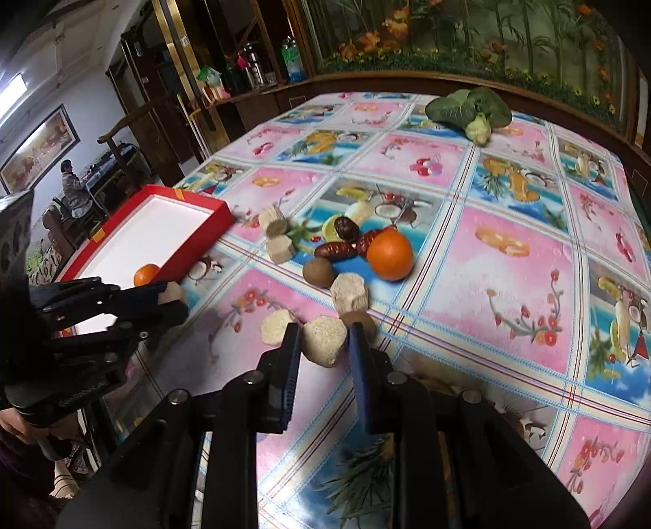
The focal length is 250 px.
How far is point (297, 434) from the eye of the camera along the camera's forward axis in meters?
0.122

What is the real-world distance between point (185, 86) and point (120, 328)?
8.331 feet

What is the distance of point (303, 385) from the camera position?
0.142m

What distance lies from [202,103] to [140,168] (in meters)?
2.147

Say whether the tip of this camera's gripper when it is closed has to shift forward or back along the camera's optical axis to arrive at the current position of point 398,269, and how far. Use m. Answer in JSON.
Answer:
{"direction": "forward", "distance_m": 0.031}

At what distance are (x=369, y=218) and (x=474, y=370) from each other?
15.6 cm

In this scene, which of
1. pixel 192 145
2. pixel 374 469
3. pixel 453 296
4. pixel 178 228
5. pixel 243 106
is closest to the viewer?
pixel 374 469

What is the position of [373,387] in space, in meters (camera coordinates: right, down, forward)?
(0.016, 0.039, 0.074)

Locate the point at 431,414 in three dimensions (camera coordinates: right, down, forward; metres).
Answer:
(0.031, 0.042, 0.058)

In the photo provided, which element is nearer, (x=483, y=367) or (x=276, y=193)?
(x=483, y=367)

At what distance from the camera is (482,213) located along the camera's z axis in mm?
197

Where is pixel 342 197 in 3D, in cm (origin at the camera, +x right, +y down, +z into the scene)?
(2.1, -7.3, 25.3)

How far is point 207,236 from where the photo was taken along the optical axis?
245mm

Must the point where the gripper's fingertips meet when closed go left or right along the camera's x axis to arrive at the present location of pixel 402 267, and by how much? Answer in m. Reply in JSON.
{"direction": "right", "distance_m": 0.051}

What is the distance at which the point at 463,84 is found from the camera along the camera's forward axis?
2.444ft

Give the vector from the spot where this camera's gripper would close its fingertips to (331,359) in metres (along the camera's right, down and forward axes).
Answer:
(0.003, 0.006, -0.016)

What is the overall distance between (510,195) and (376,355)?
0.238 m

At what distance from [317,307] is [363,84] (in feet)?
4.316

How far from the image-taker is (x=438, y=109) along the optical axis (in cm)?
31.3

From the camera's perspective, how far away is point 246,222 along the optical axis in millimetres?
267

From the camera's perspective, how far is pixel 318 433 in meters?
0.120

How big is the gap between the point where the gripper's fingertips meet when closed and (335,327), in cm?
1.4

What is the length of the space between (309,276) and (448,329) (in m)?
0.103

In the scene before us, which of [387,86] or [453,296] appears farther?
[387,86]

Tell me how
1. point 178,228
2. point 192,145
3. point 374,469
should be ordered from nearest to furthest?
1. point 374,469
2. point 178,228
3. point 192,145

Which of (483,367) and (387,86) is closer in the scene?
(483,367)

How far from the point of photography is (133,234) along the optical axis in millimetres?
308
